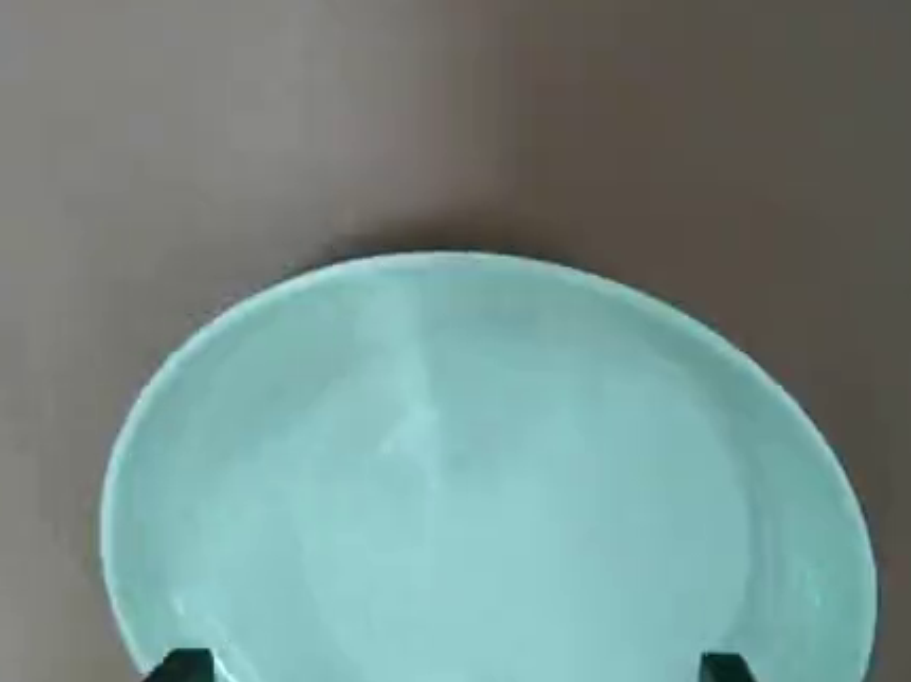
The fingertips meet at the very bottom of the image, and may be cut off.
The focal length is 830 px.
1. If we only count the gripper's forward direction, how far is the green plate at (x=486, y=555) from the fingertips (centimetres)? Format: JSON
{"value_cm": 6.9}
